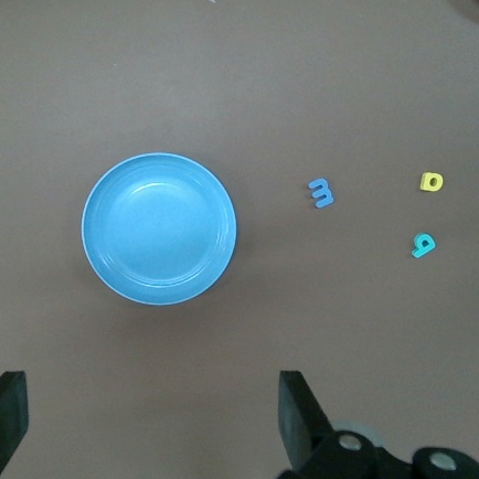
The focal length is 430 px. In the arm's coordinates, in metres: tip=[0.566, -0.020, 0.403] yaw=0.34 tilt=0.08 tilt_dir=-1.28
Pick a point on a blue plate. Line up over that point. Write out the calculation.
Blue plate: pixel (159, 220)
Going straight down, the gripper lands at: (174, 215)
Error right in the picture ≈ -0.019 m
Error up in the picture ≈ -0.006 m
Picture right, in the arm's axes = (cos(yaw), sin(yaw)) = (cos(0.34), sin(0.34)) = (0.943, 0.333)
Picture up, in the arm's axes = (-sin(yaw), cos(yaw)) = (-0.333, 0.943)
Move = error right × picture right + error up × picture up = -0.019 × (0.943, 0.333) + (-0.006) × (-0.333, 0.943) = (-0.016, -0.012) m
New position = tip + move = (0.566, -0.020) + (-0.016, -0.012) = (0.550, -0.032) m
Distance to move = √((-0.016)² + (-0.012)²) = 0.02000 m
Lined up to begin with (within 0.02 m)? 0.02000 ≥ 0.02, so no
